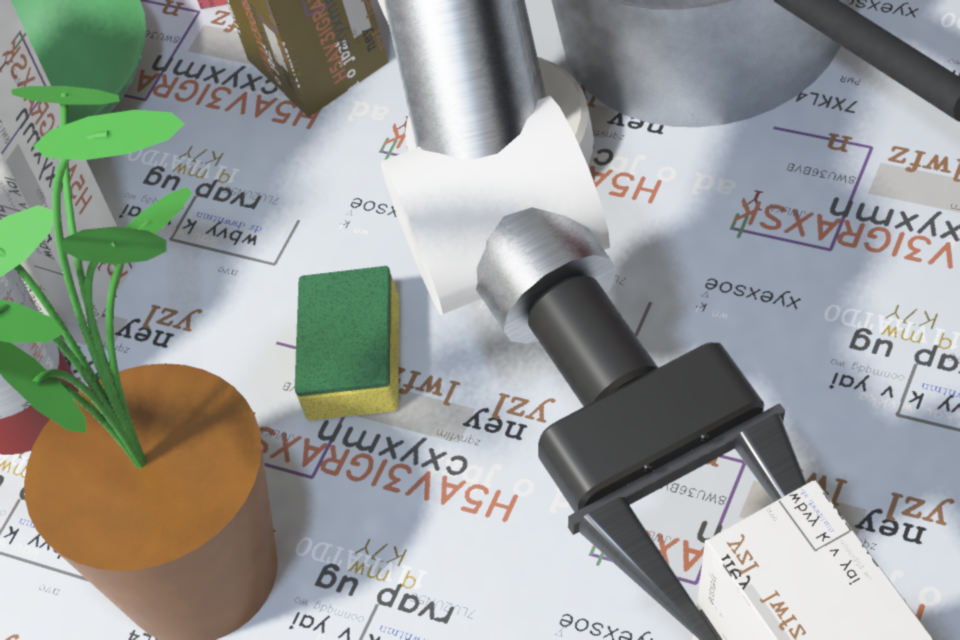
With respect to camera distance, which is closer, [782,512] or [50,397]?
[782,512]

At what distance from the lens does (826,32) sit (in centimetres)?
143.6

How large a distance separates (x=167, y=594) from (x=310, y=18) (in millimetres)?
428

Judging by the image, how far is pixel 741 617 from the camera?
113.2 centimetres

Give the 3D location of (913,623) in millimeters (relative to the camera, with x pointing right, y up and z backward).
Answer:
(199, -140, -1102)

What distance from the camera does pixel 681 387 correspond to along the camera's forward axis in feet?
4.039

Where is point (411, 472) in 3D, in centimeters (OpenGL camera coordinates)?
(-4.1, -9.2, -143.8)

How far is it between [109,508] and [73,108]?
43.5 centimetres

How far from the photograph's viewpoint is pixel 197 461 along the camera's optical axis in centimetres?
131.9

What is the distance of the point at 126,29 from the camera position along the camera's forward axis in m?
1.662

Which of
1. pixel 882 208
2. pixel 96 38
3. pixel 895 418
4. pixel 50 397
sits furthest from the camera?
pixel 96 38

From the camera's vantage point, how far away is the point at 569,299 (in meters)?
1.256

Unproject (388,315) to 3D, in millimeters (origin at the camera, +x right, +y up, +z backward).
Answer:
(-56, 3, -1469)

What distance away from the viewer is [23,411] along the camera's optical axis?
1466 millimetres

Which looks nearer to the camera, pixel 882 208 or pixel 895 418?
pixel 895 418

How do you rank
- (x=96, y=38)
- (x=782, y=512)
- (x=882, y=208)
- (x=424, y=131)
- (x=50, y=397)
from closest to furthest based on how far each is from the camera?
(x=782, y=512) < (x=50, y=397) < (x=424, y=131) < (x=882, y=208) < (x=96, y=38)

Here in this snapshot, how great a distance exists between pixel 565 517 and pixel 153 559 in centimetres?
25.3

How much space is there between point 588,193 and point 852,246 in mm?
270

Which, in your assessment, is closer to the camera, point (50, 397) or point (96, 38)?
point (50, 397)

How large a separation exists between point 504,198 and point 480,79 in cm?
6.5

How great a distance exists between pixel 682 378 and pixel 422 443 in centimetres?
26.0

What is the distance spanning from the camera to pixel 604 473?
3.961 feet

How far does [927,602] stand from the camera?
1.329m
